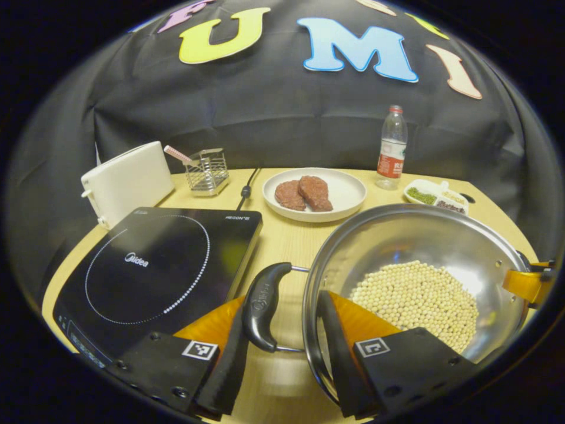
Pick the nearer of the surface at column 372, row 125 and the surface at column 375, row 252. surface at column 375, row 252
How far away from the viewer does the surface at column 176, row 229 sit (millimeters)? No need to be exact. 237
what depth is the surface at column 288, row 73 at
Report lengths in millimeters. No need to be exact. 402
